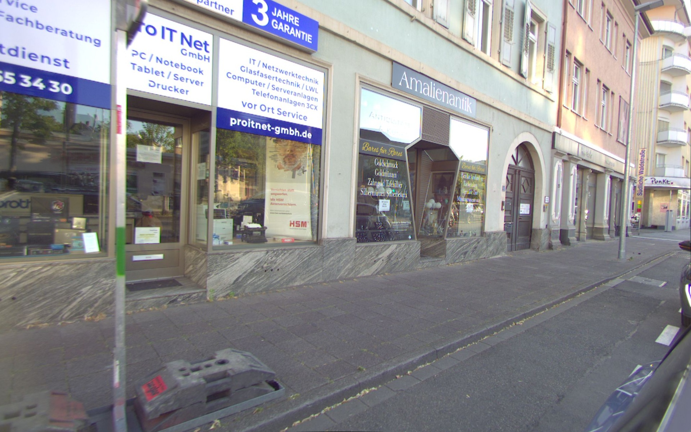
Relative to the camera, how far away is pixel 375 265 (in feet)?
21.2

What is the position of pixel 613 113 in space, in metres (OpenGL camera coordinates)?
(12.83, 4.44, -16.84)

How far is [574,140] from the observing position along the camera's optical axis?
12853 millimetres

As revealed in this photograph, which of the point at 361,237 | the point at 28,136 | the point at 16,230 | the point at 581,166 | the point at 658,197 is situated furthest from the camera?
the point at 658,197

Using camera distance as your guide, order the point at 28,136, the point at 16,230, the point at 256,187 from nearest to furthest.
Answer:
the point at 16,230 → the point at 256,187 → the point at 28,136

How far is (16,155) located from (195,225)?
13.9 meters

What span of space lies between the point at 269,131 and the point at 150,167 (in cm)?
165

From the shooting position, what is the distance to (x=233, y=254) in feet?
15.3

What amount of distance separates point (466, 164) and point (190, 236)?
246 inches

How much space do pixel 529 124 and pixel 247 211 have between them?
28.9ft

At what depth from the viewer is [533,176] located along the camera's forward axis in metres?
11.7

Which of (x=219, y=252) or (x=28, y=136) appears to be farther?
(x=28, y=136)

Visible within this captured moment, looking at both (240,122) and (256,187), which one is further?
(256,187)

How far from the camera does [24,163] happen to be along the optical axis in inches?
564

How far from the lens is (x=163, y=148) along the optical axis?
479 centimetres

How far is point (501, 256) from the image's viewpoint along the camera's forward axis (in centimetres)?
946

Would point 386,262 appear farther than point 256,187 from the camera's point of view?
No

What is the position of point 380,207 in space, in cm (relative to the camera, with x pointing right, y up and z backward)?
(75, 8, -667)

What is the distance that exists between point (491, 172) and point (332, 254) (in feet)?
18.4

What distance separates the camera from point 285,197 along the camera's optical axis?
590 cm

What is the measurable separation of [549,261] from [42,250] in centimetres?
990

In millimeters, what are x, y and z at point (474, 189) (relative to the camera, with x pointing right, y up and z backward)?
(3274, 525, -8760)

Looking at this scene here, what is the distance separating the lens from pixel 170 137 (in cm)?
1086
